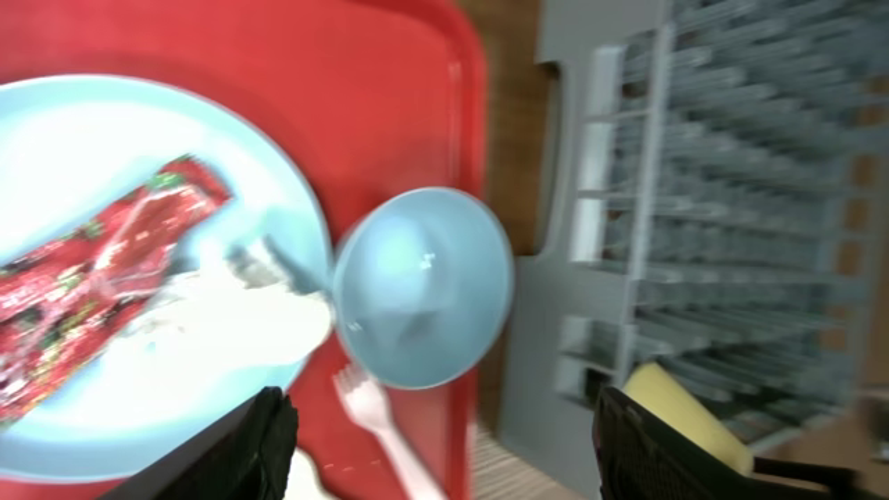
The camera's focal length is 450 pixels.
Q1. Which side edge of the image, left or right, would the plate at (93, 127) reach first if pushed sideways along the shortest route out?
A1. left

Q2. Suppose the planner mirrors the frame horizontally. Which side, left or right, holds the red wrapper?
A2. right

